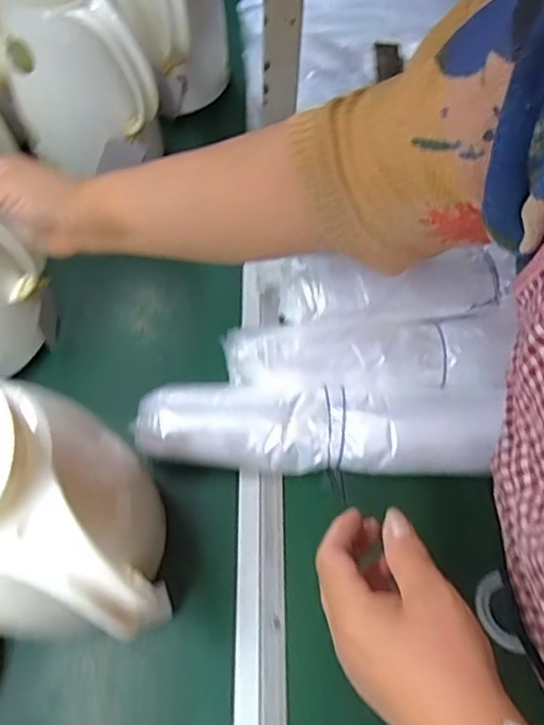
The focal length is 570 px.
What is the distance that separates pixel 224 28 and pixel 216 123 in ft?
0.420

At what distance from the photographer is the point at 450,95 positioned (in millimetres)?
286

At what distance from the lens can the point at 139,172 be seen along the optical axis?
40.0 cm

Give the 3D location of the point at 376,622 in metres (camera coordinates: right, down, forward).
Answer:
(0.051, 0.129, 0.305)

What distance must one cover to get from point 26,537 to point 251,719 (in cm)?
28.4

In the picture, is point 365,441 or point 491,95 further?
point 365,441

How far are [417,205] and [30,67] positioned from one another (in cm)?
43.8

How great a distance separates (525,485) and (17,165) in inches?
16.38

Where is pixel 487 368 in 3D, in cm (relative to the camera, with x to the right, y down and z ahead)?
(20.0, 0.3, 55.2)

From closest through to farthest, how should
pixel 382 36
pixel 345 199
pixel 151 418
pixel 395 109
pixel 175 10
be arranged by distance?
pixel 395 109 < pixel 345 199 < pixel 151 418 < pixel 175 10 < pixel 382 36

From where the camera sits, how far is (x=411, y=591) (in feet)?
1.030

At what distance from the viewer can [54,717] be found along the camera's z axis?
47.5cm

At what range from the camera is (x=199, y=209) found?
1.282ft

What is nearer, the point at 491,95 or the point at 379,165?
the point at 491,95

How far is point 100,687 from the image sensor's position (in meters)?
0.497

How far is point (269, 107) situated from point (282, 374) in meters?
0.244

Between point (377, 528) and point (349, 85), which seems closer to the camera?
point (377, 528)

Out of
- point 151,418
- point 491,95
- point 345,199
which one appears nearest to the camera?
point 491,95

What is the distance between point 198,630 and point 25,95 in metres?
0.569

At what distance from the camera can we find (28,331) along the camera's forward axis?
0.540 m

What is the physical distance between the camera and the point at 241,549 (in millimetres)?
529

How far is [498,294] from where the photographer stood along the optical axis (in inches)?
21.40

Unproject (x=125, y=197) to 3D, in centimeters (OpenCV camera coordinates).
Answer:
(-10.7, -12.1, 39.4)
